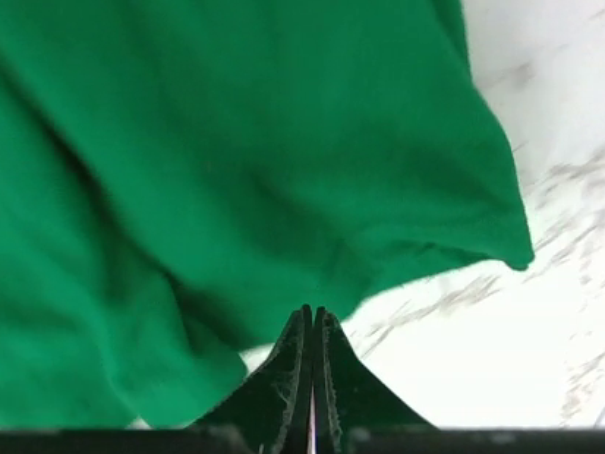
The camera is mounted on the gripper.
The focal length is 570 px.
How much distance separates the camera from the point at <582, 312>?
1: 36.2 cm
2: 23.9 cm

2

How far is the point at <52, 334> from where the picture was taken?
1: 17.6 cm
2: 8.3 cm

1

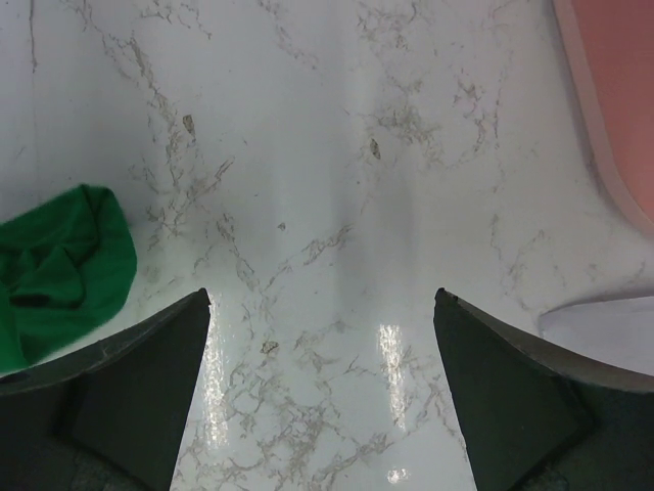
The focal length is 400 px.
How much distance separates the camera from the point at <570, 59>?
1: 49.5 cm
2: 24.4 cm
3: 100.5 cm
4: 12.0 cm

2

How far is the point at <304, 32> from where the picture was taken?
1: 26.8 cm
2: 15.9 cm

1

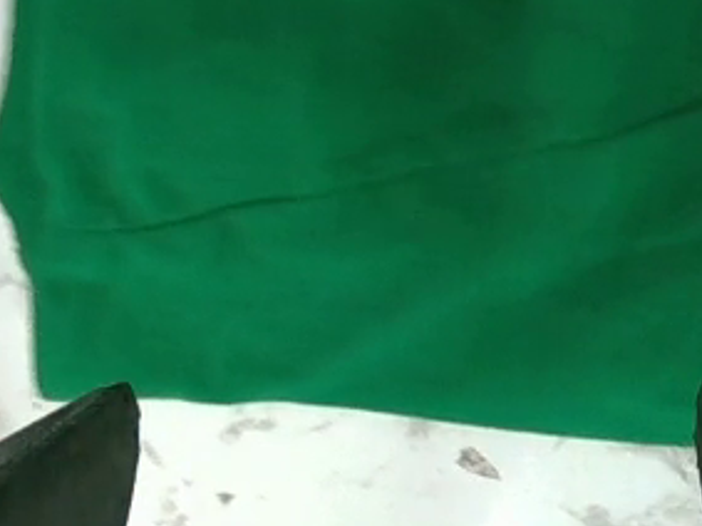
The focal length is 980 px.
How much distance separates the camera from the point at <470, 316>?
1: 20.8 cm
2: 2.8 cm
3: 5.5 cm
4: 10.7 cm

1

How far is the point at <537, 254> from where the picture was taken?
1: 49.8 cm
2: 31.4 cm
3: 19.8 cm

3

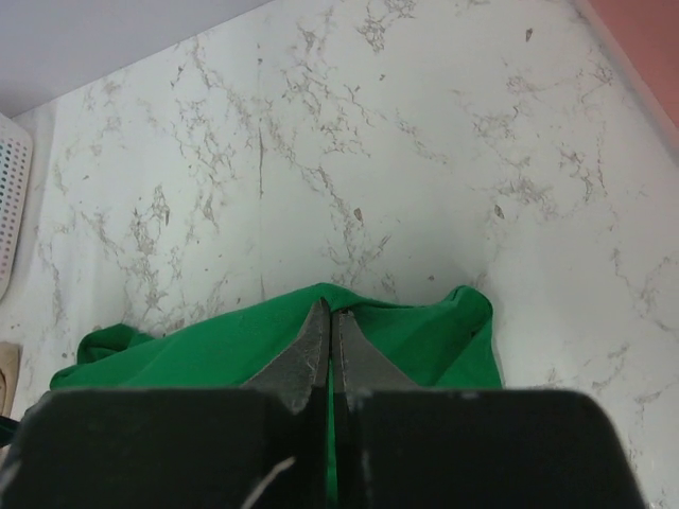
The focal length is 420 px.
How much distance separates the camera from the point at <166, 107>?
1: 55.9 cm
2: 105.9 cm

1

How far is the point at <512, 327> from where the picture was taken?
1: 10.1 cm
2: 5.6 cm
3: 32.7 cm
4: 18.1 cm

3

